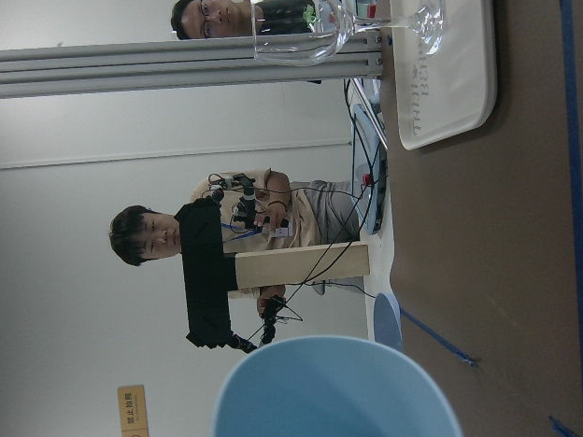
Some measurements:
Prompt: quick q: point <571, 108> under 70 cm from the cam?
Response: yes

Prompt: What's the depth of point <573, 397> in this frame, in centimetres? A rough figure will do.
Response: roughly 30 cm

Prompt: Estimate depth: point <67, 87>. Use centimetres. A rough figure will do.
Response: roughly 61 cm

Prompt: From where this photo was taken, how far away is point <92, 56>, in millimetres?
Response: roughly 609 mm

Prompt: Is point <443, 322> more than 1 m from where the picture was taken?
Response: no

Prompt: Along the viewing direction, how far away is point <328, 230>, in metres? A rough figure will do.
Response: roughly 1.60 m

